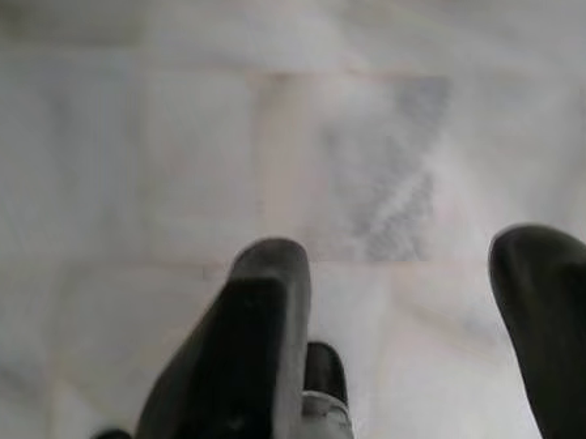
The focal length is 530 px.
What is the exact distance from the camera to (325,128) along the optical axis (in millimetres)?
689

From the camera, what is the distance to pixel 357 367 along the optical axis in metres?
0.627

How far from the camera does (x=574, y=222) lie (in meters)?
0.644

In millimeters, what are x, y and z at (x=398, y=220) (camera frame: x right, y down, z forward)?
(133, 1, 655)

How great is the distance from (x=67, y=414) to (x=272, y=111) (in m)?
0.457

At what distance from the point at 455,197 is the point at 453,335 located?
0.171m

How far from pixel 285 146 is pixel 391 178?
143mm

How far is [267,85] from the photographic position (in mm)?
730

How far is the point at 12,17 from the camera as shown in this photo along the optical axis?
89.3 centimetres

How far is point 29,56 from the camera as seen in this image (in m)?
0.880

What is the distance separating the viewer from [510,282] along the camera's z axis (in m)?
0.089

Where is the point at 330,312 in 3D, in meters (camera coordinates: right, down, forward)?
(0.047, 0.115, 0.641)

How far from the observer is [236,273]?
3.25 inches

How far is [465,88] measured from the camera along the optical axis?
702 millimetres

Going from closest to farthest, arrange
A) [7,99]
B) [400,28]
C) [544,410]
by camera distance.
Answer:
[544,410], [400,28], [7,99]

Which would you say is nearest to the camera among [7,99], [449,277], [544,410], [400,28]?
[544,410]

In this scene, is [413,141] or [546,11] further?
[546,11]

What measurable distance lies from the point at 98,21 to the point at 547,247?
0.922 metres

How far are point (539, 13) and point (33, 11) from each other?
0.801 meters

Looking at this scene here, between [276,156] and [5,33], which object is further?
[5,33]

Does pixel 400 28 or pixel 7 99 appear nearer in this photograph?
pixel 400 28

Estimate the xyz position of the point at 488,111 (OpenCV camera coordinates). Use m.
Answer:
(0.261, -0.144, 0.690)

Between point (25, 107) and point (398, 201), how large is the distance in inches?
23.90
